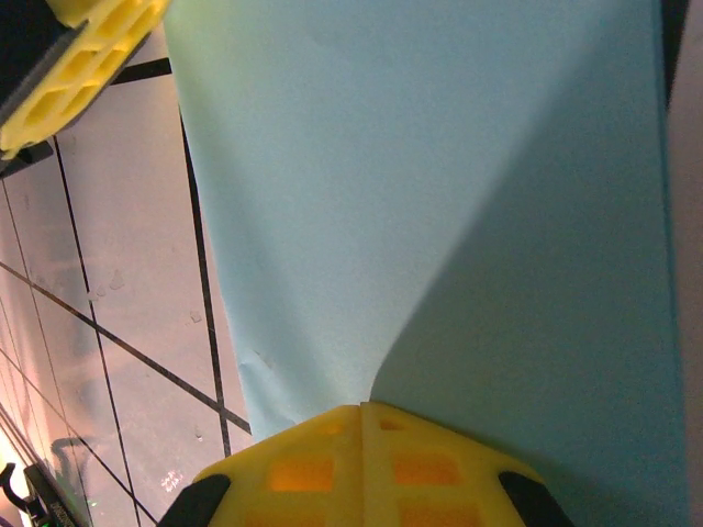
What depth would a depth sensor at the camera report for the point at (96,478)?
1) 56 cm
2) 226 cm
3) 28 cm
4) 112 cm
3
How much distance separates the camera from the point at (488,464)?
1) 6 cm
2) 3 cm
1
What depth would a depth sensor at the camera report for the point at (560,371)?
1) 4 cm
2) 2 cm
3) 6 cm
3
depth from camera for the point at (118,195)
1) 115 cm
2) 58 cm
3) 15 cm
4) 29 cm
3
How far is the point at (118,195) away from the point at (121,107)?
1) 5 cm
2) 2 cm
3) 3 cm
3
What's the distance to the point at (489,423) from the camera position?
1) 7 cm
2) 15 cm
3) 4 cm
1
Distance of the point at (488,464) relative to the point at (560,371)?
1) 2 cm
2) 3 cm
1
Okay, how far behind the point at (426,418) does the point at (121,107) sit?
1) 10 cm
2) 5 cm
2
